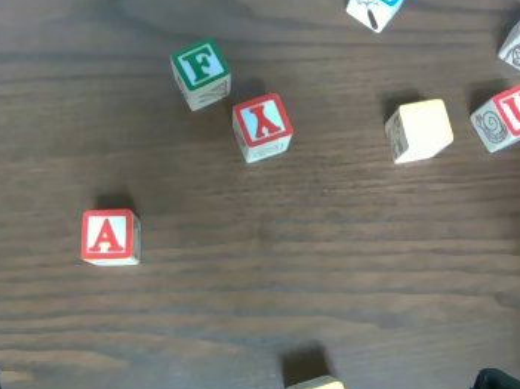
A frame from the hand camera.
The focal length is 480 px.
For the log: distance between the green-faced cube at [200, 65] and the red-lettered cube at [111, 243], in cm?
12.6cm
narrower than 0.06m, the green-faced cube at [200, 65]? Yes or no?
yes
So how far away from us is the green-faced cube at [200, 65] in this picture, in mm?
307mm
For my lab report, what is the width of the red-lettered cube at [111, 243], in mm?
34mm
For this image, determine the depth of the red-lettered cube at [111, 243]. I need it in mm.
284mm
